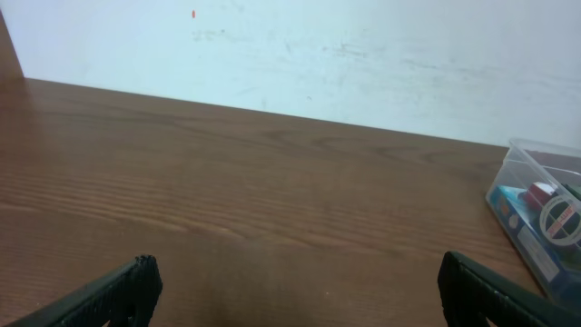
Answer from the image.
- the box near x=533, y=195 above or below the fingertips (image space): above
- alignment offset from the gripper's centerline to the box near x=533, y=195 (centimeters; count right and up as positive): [29, -12]
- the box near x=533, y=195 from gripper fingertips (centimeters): 39
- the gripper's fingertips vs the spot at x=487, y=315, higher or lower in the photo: higher
